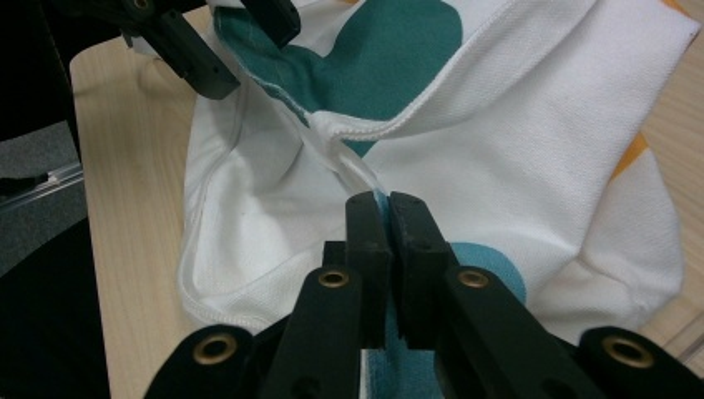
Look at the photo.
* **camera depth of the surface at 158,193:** 23.8 cm
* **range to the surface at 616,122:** 10.3 cm
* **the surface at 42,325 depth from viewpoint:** 25.8 cm
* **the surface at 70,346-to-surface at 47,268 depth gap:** 4.1 cm
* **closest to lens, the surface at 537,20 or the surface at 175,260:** the surface at 537,20
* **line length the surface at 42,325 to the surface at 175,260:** 14.3 cm
